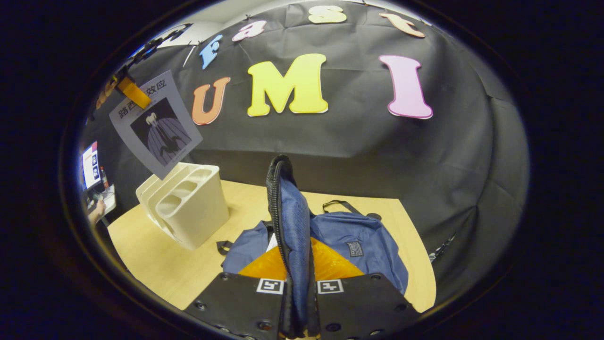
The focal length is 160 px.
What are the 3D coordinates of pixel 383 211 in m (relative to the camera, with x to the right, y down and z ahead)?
(0.300, 0.155, 0.488)

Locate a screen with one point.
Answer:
(91, 165)

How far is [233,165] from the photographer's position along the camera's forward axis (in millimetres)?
687

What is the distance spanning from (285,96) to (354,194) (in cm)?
53.3

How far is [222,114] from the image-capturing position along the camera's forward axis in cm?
61.9

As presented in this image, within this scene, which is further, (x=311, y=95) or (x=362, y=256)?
(x=311, y=95)

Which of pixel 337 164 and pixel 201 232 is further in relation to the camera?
pixel 337 164

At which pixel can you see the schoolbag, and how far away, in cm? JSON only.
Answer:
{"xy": [363, 245], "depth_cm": 28.7}

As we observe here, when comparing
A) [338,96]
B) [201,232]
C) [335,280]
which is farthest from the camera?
[338,96]

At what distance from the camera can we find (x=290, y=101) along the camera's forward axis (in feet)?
1.705

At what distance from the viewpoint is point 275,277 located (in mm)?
72

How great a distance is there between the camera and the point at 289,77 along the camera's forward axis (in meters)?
0.480

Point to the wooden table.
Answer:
(156, 264)

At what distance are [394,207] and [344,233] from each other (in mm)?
321

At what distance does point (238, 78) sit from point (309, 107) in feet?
1.391

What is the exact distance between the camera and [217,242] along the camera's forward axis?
12.20 inches

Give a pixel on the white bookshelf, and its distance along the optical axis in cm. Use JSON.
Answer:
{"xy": [188, 203], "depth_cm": 27.1}

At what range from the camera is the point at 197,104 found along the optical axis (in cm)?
64.3

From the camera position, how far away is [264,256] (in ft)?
0.334

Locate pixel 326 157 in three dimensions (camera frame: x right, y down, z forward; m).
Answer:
(0.085, -0.071, 0.542)

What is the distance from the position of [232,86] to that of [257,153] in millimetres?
423
